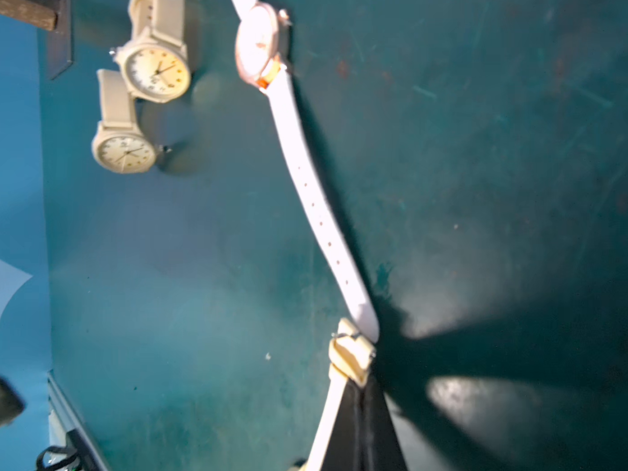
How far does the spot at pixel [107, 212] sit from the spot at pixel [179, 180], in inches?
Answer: 6.3 in
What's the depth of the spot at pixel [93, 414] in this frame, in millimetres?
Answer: 383 mm
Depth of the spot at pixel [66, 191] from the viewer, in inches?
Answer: 18.0 in
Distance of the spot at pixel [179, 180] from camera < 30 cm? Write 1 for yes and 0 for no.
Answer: 1
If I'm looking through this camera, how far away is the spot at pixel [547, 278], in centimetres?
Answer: 6.6 cm
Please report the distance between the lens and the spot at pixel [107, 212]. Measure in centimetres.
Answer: 32.2 cm
